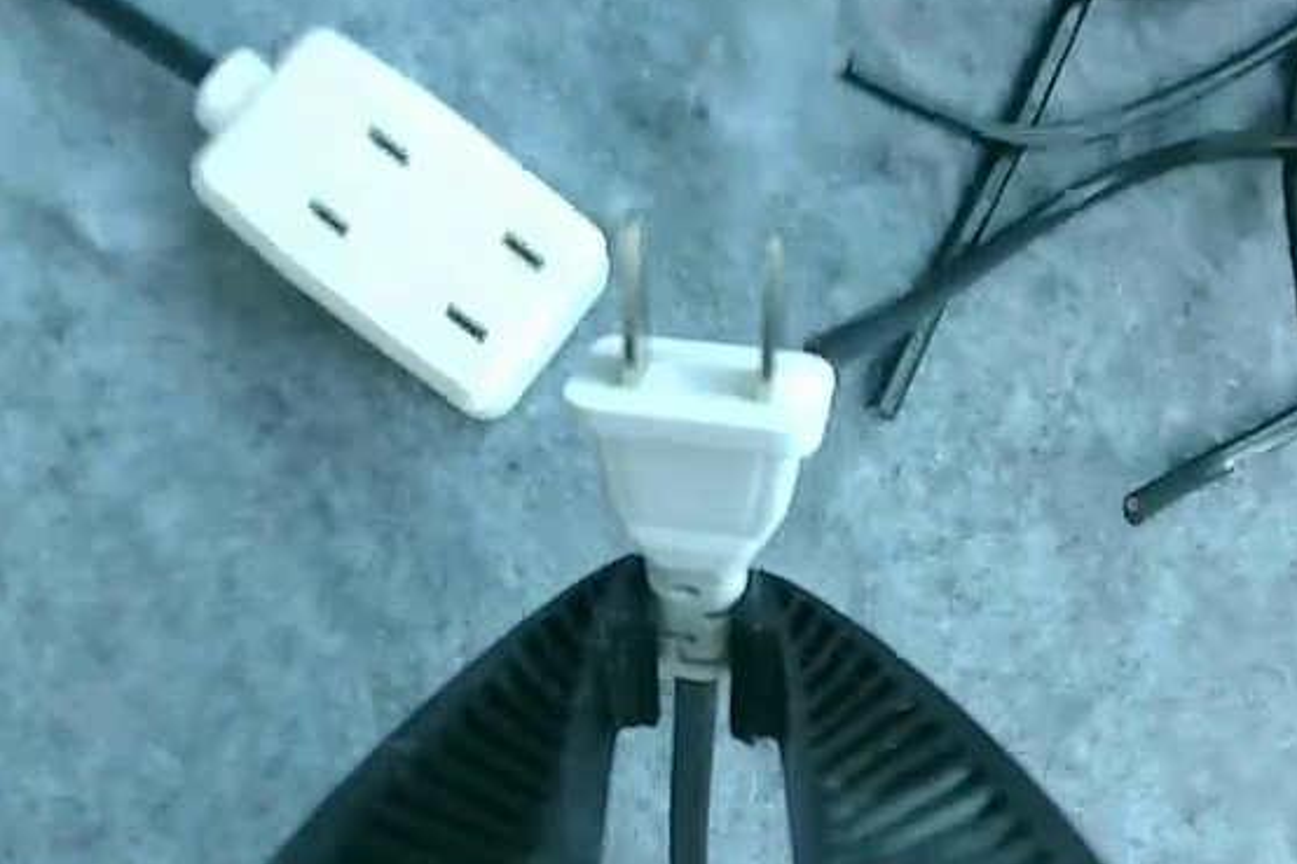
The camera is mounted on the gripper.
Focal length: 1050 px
Q: For my lab report, what is the width of the white outlet socket? Roughly is fine.
A: Approx. 3 cm
Q: I'm curious how long the white outlet socket is. Roughly is fine.
A: Approx. 6 cm
Q: Give me the range from the camera to the white outlet socket. Roughly is fine.
A: Approx. 14 cm
